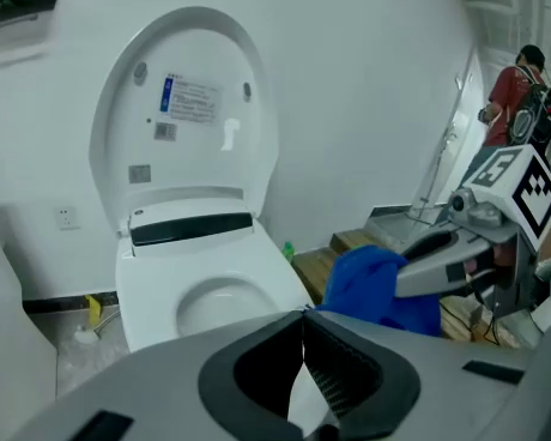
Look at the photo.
The estimated depth of the surface at (398, 175) from the camera is 1231 mm.
Measured in 3D, the distance from the cloth at (365, 276) to the seat at (161, 308) is 368 mm.
The image puts the seat at (161, 308) at a depth of 313 mm.
The cloth at (365, 276) has a depth from the camera of 147 mm.
The z-distance from the camera to the surface at (344, 198) is 1044 mm.
Seen from the camera, of the surface at (436, 149) and the surface at (292, 276) the further one is the surface at (436, 149).
The camera is separated from the surface at (380, 95) by 747 mm.
